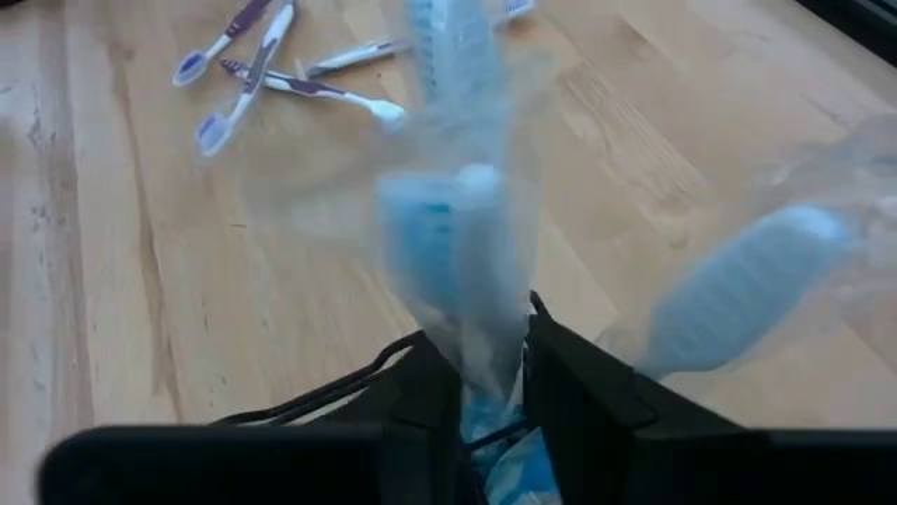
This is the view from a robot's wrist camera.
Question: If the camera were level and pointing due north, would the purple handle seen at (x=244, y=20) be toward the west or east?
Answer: west

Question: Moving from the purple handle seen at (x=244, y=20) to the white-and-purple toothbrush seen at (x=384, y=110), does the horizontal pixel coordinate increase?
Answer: yes

